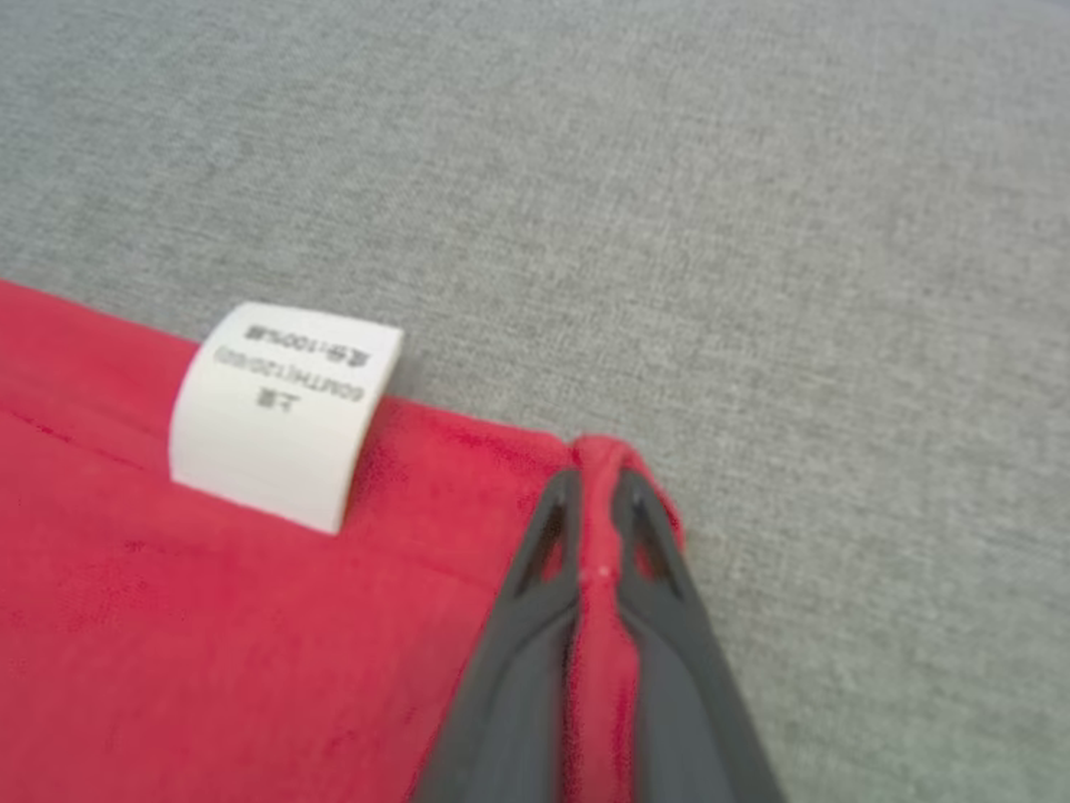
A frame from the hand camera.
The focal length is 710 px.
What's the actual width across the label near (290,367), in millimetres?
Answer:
about 27 mm
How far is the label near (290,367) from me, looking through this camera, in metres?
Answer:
about 0.10 m
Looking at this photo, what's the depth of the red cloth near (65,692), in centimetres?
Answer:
about 9 cm
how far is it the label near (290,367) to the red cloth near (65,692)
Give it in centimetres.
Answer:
about 5 cm
